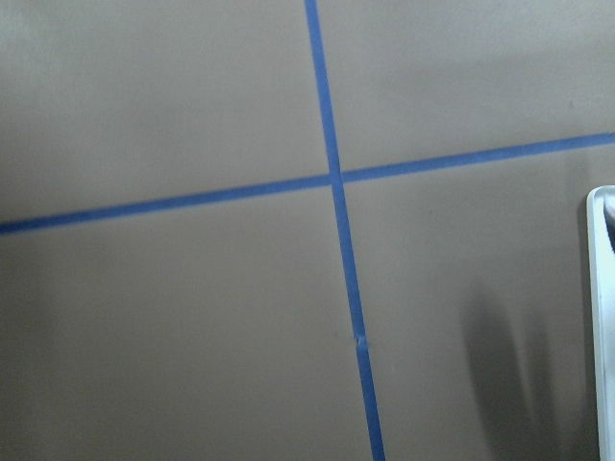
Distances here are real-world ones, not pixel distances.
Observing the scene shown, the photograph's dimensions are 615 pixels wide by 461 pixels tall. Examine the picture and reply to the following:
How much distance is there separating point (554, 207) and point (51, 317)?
426mm

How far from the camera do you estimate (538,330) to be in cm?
36.8

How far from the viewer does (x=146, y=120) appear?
0.37 m

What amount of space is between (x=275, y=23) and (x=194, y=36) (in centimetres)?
6.8

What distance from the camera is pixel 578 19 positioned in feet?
1.24

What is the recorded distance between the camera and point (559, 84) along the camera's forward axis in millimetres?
375

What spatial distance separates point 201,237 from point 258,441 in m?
0.17

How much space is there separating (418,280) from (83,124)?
1.009ft

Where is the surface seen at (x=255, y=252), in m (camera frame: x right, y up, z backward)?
(-0.044, -0.016, -0.370)

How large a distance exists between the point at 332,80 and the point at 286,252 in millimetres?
149

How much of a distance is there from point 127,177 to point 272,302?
159 mm

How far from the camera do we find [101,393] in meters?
0.36

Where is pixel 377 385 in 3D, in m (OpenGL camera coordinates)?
(0.057, -0.125, -0.367)

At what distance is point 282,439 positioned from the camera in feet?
1.20

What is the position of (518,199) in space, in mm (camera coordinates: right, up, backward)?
(175, 28, -372)

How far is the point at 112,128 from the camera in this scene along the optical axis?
0.37m

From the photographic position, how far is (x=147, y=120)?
37.2cm

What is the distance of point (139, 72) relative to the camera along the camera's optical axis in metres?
0.37
